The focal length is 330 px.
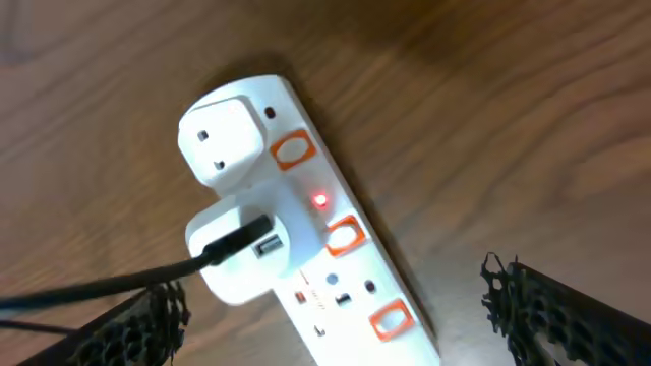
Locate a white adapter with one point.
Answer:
[240,257]

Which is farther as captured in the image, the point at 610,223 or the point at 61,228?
the point at 61,228

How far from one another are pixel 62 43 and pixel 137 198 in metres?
0.119

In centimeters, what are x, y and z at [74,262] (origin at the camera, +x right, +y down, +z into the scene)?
(-19.4, 6.4, 25.5)

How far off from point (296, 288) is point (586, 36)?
7.91 inches

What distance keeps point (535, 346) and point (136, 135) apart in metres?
0.243

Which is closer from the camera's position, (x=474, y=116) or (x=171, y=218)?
(x=474, y=116)

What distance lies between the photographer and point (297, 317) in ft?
0.638

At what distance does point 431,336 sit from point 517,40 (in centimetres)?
17.0

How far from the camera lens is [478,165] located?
0.602 feet

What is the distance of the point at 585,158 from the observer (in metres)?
0.172

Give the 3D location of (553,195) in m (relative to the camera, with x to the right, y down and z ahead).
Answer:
(0.126, 0.008, 0.178)

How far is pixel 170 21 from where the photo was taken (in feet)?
0.681

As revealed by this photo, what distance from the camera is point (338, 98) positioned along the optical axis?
194 mm

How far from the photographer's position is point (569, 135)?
0.563 feet

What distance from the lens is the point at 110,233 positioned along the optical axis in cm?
24.4

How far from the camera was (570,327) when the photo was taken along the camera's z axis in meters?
0.065

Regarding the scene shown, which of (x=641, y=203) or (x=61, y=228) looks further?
(x=61, y=228)
